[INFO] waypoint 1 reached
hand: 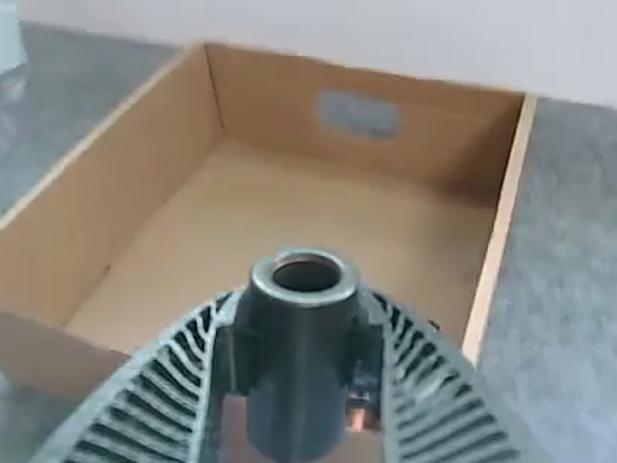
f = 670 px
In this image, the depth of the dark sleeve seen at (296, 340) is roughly 11.1 cm.
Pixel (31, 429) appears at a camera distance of 28.5 cm.
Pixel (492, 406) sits 9.3 cm from the camera.
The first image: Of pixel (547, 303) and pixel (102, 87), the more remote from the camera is pixel (102, 87).
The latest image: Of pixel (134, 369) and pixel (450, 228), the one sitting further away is pixel (450, 228).
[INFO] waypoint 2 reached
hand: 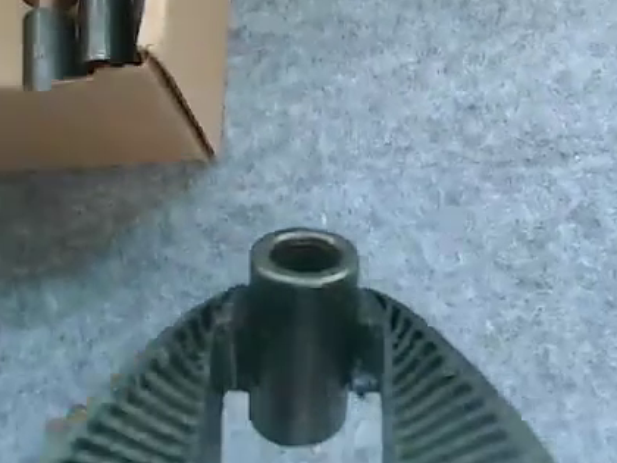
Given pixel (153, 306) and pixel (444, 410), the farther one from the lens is pixel (153, 306).
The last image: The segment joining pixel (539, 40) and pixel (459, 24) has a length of 3.0 cm.
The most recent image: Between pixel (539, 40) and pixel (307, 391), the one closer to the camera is pixel (307, 391).
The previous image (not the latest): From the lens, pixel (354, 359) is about 11.7 cm away.
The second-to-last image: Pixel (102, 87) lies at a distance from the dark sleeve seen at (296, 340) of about 42.2 cm.
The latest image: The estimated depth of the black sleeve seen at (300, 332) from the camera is 11.2 cm.
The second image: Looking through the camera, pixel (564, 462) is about 18.7 cm away.
